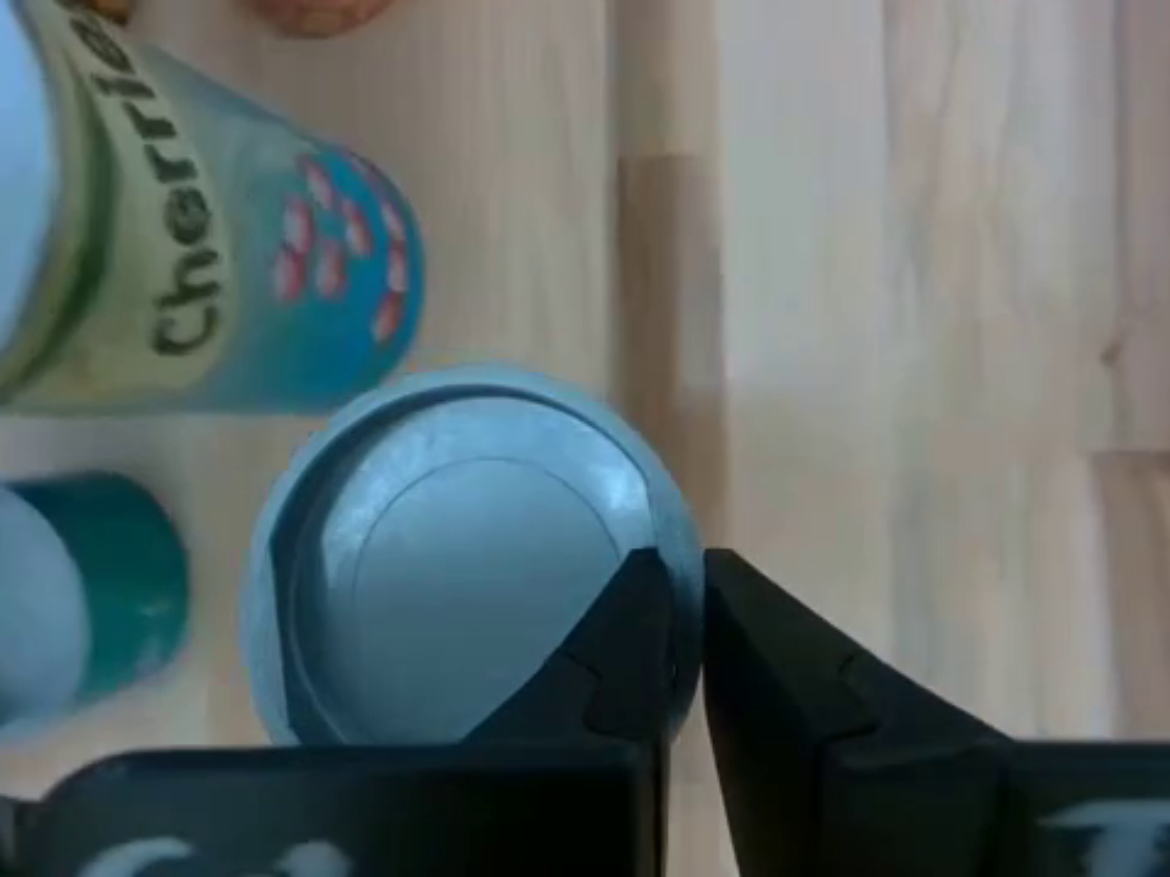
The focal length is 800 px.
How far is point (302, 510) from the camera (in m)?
0.104
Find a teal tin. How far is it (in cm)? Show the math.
Location: (33, 567)
Edge pixels: (23, 484), (44, 728)
Apparent size = √((44 − 23)² + (728 − 484)²) = 245 px
Physical size ≈ 5.7 cm
Distance = focal length × physical size / apparent size = 800 × 5.7 / 245 = 18.6 cm
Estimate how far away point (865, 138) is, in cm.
19.8
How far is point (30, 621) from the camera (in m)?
0.178
